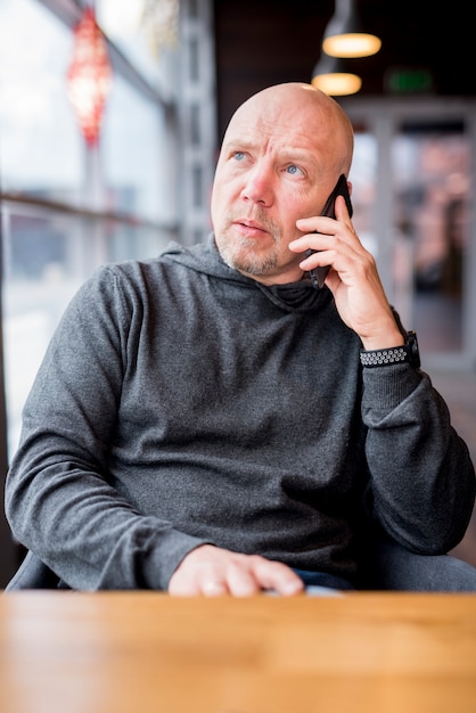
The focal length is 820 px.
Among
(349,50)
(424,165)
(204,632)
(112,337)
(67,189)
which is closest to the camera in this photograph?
(204,632)

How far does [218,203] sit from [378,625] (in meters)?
1.04

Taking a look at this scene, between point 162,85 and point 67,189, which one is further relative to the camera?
point 162,85

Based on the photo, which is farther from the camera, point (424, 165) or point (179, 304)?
point (424, 165)

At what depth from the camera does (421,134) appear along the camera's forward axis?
854cm

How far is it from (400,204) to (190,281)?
294 inches

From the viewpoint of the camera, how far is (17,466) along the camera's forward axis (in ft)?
4.38

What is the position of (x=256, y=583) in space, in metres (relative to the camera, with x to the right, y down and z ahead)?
(0.02, 0.28, 1.02)

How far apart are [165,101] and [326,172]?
214 inches

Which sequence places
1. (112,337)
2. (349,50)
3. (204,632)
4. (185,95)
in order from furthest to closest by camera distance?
(185,95) > (349,50) > (112,337) > (204,632)

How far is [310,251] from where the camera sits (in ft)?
5.07

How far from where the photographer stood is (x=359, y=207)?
872 centimetres

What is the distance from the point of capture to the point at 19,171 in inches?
130

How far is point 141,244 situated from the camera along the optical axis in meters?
5.89

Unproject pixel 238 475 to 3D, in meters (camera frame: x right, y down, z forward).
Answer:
(0.00, 0.21, 1.43)

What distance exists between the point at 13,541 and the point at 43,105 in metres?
1.99

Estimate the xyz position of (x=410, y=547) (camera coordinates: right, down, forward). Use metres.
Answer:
(0.32, 0.35, 1.52)

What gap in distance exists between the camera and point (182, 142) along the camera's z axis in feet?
23.5

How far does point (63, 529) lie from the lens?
121cm

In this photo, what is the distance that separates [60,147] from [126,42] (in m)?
1.48

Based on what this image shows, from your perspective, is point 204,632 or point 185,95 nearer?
point 204,632

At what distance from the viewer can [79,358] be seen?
140 centimetres

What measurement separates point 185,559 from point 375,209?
7.96 metres
